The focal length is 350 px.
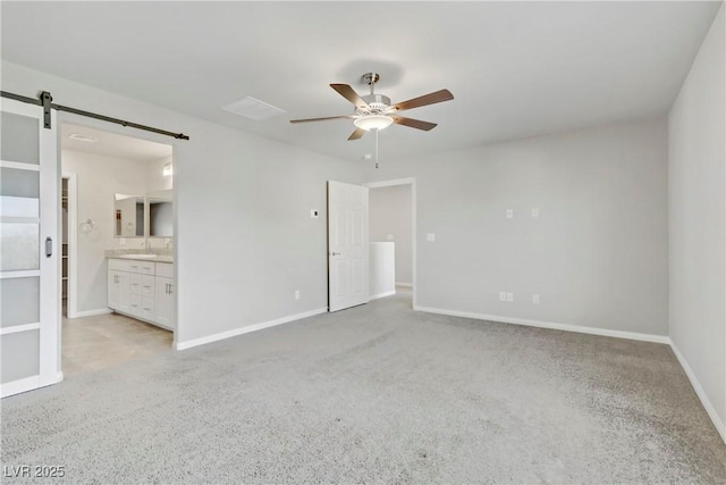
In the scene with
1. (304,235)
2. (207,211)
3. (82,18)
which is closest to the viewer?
(82,18)

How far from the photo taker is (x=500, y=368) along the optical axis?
3.13 meters

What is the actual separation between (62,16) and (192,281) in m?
2.47

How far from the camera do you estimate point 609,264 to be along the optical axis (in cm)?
415

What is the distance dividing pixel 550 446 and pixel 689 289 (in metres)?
2.04

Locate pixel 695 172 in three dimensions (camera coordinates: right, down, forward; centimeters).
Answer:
(256, -54, 270)

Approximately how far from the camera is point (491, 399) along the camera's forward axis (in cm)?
254

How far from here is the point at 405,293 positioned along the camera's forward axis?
24.3 ft

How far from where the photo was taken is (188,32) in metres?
2.26

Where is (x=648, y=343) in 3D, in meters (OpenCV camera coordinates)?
(3.13, 1.11, 3.85)

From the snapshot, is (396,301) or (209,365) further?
(396,301)

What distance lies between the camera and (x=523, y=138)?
4.66 metres

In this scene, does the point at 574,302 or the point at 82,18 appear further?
the point at 574,302

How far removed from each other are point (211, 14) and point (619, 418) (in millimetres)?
3567

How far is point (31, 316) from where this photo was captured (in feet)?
9.02

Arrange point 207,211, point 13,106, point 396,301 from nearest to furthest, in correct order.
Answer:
point 13,106 < point 207,211 < point 396,301

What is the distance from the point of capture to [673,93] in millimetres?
3256

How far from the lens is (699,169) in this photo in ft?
8.57

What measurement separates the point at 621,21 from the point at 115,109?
4005 millimetres

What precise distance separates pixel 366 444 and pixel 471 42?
2.63 m

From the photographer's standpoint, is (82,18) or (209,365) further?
(209,365)

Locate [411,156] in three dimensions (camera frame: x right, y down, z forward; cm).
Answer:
(78, -139, 566)

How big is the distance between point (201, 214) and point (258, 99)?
1442 mm
